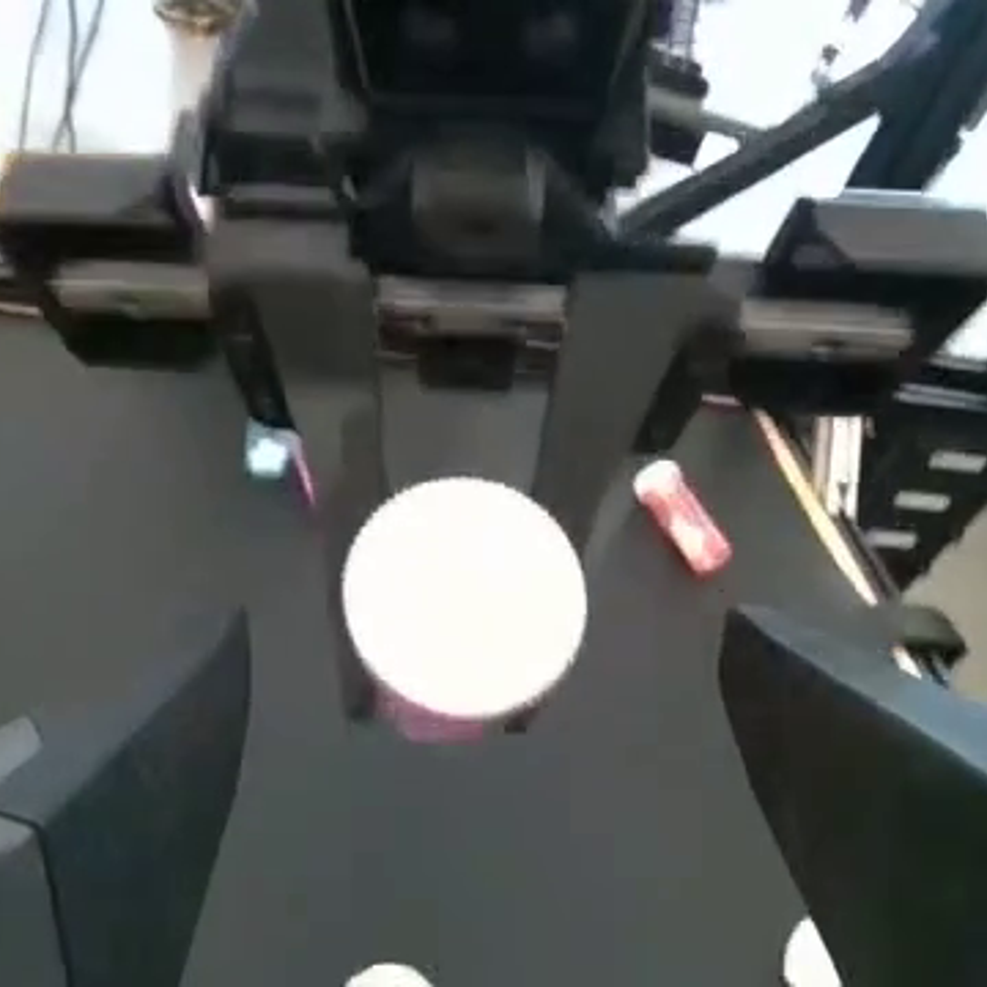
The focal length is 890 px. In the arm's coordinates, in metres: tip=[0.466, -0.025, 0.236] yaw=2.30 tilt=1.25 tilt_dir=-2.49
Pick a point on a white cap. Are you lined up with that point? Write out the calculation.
White cap: pixel (464, 588)
Spot straight below the gripper: (483, 657)
Error right in the picture ≈ -0.007 m
Error up in the picture ≈ -0.003 m
Picture right, in the arm's axes = (cos(yaw), sin(yaw)) = (cos(2.30), sin(2.30)) = (-0.666, 0.746)
Picture up, in the arm's axes = (-sin(yaw), cos(yaw)) = (-0.746, -0.666)
Move = error right × picture right + error up × picture up = -0.007 × (-0.666, 0.746) + (-0.003) × (-0.746, -0.666) = (0.007, -0.003) m
Target = tip + move = (0.466, -0.025) + (0.007, -0.003) = (0.473, -0.028) m
Length of the move = √(0.007² + (-0.003)²) = 0.008 m
Lined up (within 0.02 m)? 0.008 < 0.02, so yes
